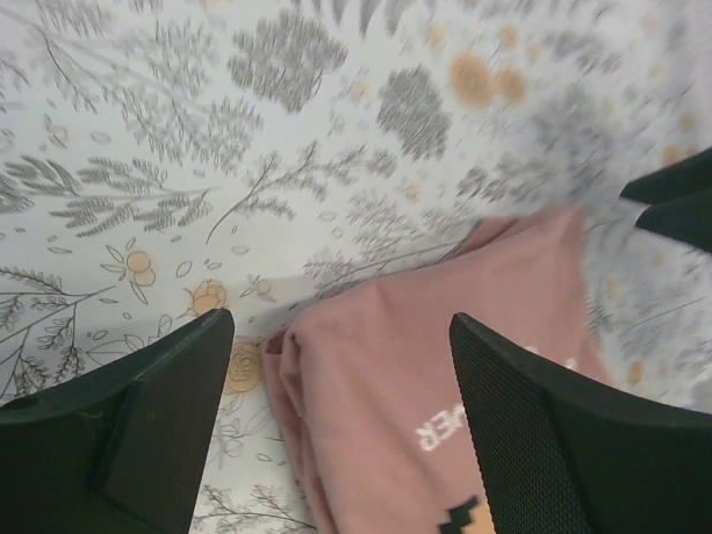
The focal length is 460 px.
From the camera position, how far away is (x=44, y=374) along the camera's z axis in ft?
0.640

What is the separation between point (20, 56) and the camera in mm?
196

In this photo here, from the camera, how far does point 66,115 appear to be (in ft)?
0.669

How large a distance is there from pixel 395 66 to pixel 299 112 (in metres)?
0.079

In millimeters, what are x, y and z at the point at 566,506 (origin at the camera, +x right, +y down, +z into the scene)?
(34, 38, 73)

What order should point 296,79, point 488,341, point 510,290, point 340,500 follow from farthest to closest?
point 510,290
point 296,79
point 340,500
point 488,341

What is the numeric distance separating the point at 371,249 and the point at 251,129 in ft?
0.322

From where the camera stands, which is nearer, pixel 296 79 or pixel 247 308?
pixel 247 308

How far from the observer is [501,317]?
286mm

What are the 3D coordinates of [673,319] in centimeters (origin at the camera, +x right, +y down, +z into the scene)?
(30.3, 5.0, 44.0)

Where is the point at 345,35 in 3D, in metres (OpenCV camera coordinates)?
(-0.007, -0.143, 0.279)

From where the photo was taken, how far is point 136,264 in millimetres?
216

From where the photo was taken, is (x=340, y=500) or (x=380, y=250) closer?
(x=340, y=500)

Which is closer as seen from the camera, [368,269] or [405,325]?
[405,325]

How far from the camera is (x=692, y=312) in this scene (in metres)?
0.458

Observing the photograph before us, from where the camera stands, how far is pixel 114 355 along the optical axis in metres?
0.209

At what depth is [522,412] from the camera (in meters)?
0.090

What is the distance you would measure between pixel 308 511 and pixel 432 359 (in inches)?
4.32

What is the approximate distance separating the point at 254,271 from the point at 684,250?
1.430 feet

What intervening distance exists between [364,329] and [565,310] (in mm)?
162

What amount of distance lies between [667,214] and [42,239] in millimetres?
328

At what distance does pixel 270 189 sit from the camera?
25.1 cm

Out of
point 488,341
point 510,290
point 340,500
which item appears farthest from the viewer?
point 510,290
